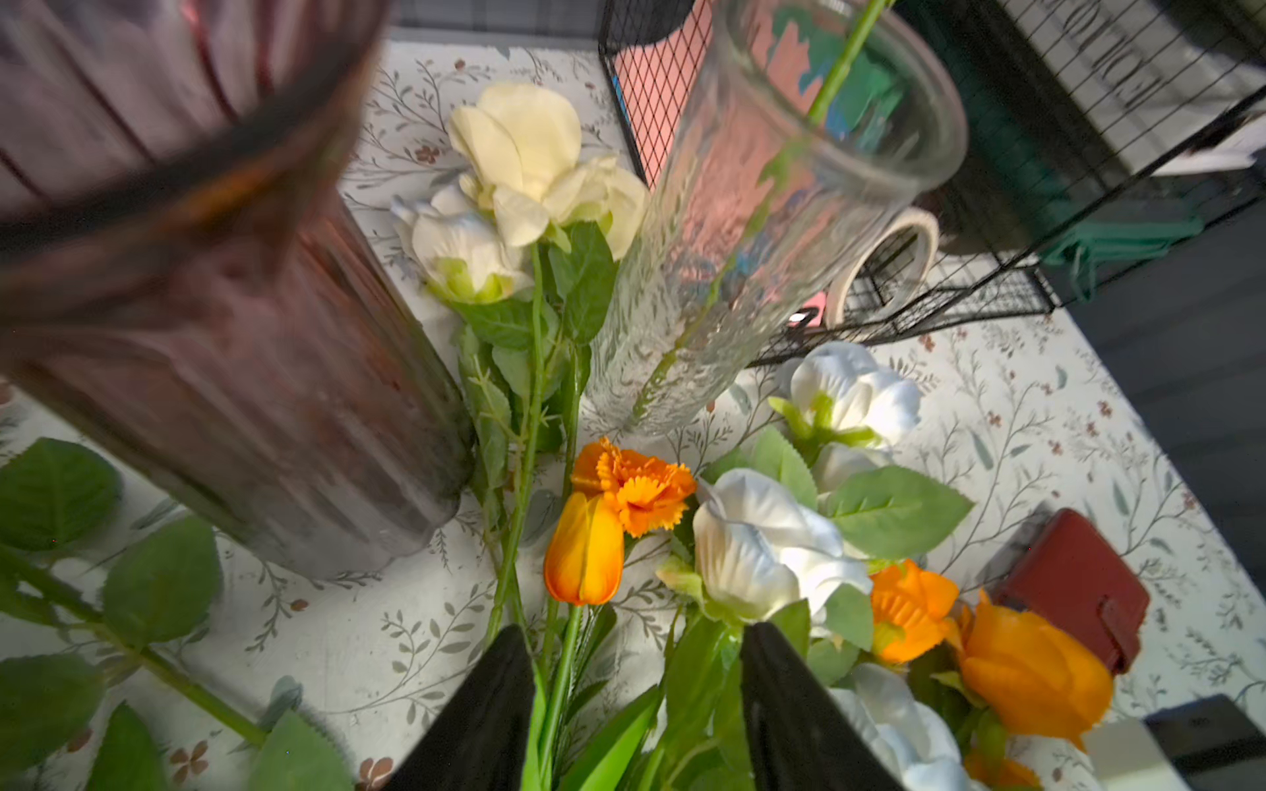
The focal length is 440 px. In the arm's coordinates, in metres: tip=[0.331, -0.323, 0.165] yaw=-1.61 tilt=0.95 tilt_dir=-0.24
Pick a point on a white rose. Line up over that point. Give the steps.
White rose: pixel (771, 558)
Where the gripper would land: (566, 637)
Gap right in the image: about 0.063 m
Gap up in the image: about 0.023 m
Image right, in the arm's axes = (cos(yaw), sin(yaw)) = (cos(-1.61), sin(-1.61)) = (-0.039, -0.999)
Image up, in the arm's axes = (-sin(yaw), cos(yaw)) = (0.999, -0.039)
Move = gap right * image right + gap up * image up = 0.063 * (-0.039, -0.999) + 0.023 * (0.999, -0.039) = (0.021, -0.064) m
New position = tip + move = (0.331, -0.323) + (0.021, -0.064) = (0.352, -0.387) m
Length of the move = sqrt(0.021^2 + (-0.064)^2) = 0.067 m
Lined up before moving (within 0.02 m)? 0.067 >= 0.02, so no
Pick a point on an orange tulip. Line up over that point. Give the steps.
Orange tulip: pixel (587, 548)
Where the gripper would land: (566, 637)
Gap right in the image: about 0.004 m
Gap up in the image: about 0.031 m
Image right, in the arm's axes = (cos(yaw), sin(yaw)) = (cos(-1.61), sin(-1.61)) = (-0.039, -0.999)
Image up, in the arm's axes = (-sin(yaw), cos(yaw)) = (0.999, -0.039)
Move = gap right * image right + gap up * image up = 0.004 * (-0.039, -0.999) + 0.031 * (0.999, -0.039) = (0.031, -0.005) m
New position = tip + move = (0.331, -0.323) + (0.031, -0.005) = (0.362, -0.328) m
Length of the move = sqrt(0.031^2 + (-0.005)^2) = 0.031 m
Lined up before moving (within 0.02 m)? 0.031 >= 0.02, so no
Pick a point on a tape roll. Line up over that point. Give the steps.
Tape roll: pixel (881, 281)
Where the gripper would land: (566, 637)
Gap right in the image: about 0.251 m
Gap up in the image: about 0.245 m
Image right, in the arm's axes = (cos(yaw), sin(yaw)) = (cos(-1.61), sin(-1.61)) = (-0.039, -0.999)
Image up, in the arm's axes = (-sin(yaw), cos(yaw)) = (0.999, -0.039)
Move = gap right * image right + gap up * image up = 0.251 * (-0.039, -0.999) + 0.245 * (0.999, -0.039) = (0.235, -0.260) m
New position = tip + move = (0.331, -0.323) + (0.235, -0.260) = (0.566, -0.583) m
Length of the move = sqrt(0.235^2 + (-0.260)^2) = 0.350 m
Lined up before moving (within 0.02 m)? 0.350 >= 0.02, so no
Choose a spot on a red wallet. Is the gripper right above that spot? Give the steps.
Red wallet: pixel (1070, 581)
Where the gripper would land: (566, 637)
Gap right in the image: about 0.335 m
Gap up in the image: about 0.028 m
Image right, in the arm's axes = (cos(yaw), sin(yaw)) = (cos(-1.61), sin(-1.61)) = (-0.039, -0.999)
Image up, in the arm's axes = (-sin(yaw), cos(yaw)) = (0.999, -0.039)
Move = gap right * image right + gap up * image up = 0.335 * (-0.039, -0.999) + 0.028 * (0.999, -0.039) = (0.015, -0.336) m
New position = tip + move = (0.331, -0.323) + (0.015, -0.336) = (0.346, -0.659) m
Length of the move = sqrt(0.015^2 + (-0.336)^2) = 0.336 m
Lined up (within 0.02 m)? 0.336 >= 0.02, so no
